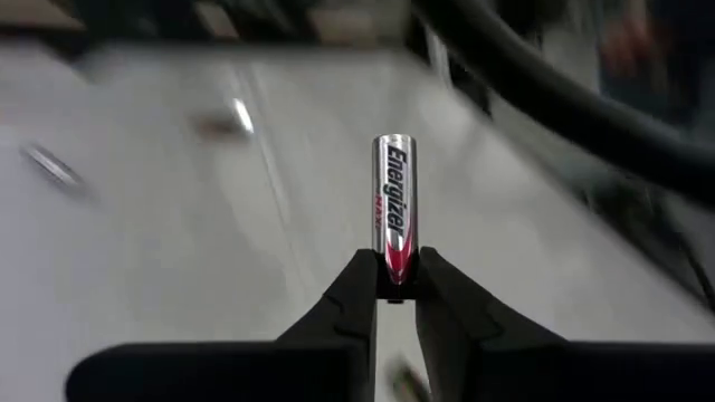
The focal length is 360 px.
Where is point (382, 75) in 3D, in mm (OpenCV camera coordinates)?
(35, -201, 562)

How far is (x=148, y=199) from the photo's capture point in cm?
28.4

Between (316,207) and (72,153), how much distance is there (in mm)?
216

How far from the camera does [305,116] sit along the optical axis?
0.425 metres

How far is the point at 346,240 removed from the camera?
0.290 meters

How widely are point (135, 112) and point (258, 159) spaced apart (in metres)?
0.147

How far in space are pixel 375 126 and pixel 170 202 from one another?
0.803ft

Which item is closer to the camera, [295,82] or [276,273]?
[276,273]

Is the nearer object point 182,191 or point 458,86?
point 182,191

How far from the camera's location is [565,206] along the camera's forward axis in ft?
1.258

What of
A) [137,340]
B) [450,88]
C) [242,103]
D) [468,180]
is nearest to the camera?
[137,340]

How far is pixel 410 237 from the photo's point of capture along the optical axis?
0.108 meters

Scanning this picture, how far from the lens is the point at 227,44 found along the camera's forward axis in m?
0.533

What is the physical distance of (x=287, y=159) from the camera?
0.356 m

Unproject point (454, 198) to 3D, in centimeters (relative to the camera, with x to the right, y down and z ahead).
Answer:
(9.3, -0.6, 35.7)

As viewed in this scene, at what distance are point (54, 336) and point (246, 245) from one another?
11.8 cm

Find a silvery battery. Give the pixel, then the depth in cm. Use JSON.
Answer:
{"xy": [390, 207], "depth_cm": 11.2}

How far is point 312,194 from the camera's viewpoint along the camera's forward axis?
32.4 centimetres
